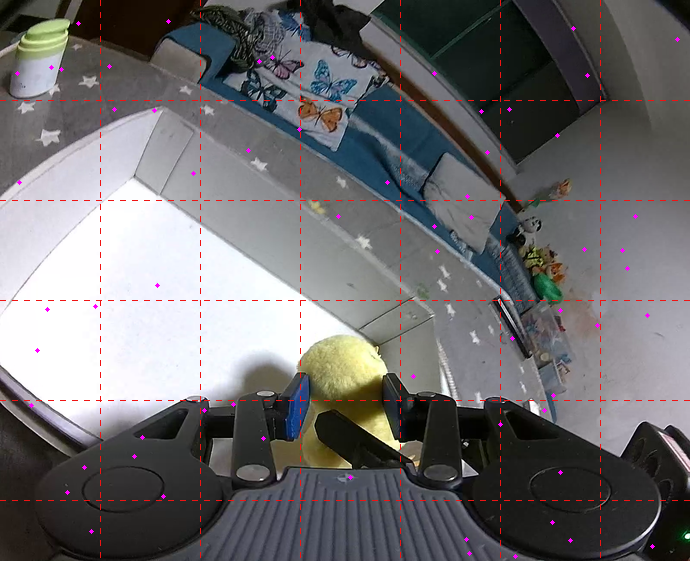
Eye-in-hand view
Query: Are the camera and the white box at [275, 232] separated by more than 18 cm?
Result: Yes
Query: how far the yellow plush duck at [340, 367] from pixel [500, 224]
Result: 244.9 cm
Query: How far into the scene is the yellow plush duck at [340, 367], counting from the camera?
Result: 14.2 cm
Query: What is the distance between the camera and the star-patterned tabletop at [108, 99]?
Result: 21.2 cm
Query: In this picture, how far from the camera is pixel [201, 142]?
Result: 17.8 cm
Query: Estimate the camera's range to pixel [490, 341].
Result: 53.0 cm
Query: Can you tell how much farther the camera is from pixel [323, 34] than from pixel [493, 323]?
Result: 44.8 cm
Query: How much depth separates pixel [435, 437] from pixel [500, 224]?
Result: 212.8 cm
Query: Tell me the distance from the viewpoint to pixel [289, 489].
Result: 5.4 cm
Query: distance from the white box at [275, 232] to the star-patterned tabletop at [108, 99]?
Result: 25.7 cm
